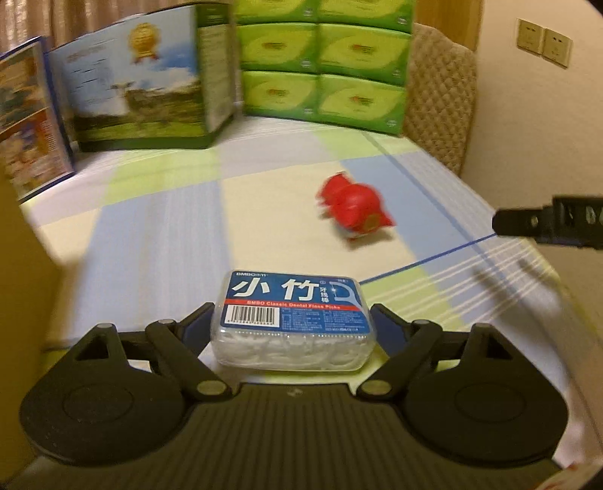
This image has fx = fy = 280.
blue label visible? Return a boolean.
True
